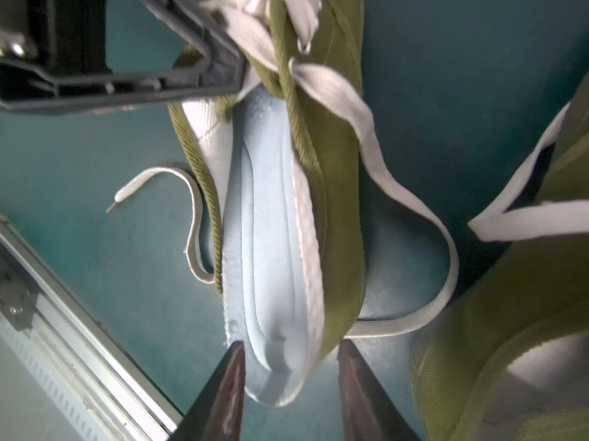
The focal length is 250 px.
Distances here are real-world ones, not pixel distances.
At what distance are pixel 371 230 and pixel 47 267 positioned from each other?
38.3 cm

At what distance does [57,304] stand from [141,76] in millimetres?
334

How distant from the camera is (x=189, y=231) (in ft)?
0.72

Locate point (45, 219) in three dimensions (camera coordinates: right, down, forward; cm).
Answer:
(-30.3, -0.1, 28.5)

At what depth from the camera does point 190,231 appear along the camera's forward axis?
0.22 metres

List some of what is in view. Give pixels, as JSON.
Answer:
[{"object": "pale blue insole", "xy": [266, 247]}]

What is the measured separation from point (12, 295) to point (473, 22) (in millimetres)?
523

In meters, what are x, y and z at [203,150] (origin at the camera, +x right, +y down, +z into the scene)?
(-0.046, -0.033, 0.122)

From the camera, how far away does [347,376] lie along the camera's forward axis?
79 mm

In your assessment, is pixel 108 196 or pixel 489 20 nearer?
pixel 489 20

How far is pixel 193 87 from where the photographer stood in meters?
0.10

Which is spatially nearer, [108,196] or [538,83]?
[538,83]

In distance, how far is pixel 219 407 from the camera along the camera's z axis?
0.213ft

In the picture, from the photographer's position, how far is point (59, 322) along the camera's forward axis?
0.950ft

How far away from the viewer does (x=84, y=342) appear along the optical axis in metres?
0.28

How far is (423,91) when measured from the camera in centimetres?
15.5

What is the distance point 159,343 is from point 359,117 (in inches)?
10.47

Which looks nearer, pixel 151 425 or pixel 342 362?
pixel 342 362
